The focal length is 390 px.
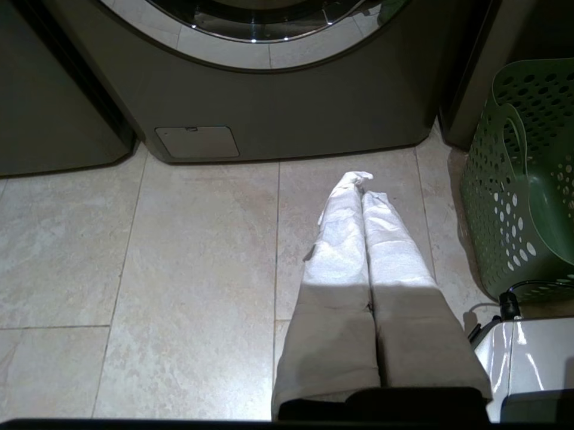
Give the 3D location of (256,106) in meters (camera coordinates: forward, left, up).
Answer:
(0.784, 0.060, 0.217)

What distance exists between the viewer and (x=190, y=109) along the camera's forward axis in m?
0.795

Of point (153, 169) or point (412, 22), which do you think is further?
point (153, 169)

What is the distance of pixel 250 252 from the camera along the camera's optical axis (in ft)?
2.839

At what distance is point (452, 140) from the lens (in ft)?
2.971

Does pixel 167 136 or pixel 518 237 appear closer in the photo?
pixel 518 237

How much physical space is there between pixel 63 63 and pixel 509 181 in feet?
2.590

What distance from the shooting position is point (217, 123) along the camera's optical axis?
2.721 ft

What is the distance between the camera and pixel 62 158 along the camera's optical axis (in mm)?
955

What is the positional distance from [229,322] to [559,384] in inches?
22.63

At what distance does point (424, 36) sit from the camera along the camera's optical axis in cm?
64.8

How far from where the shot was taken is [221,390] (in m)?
0.738

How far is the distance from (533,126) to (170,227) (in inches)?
32.18

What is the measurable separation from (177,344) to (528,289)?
0.664 meters

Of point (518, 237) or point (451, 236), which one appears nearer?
point (518, 237)

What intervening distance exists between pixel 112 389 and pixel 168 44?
2.094ft

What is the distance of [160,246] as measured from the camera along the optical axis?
0.894 m

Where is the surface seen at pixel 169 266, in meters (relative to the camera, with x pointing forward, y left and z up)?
(0.871, 0.254, -0.112)

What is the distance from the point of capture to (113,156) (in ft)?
3.190

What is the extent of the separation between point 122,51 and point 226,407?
0.652 meters

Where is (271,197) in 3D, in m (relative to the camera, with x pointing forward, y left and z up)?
(0.922, 0.035, 0.040)
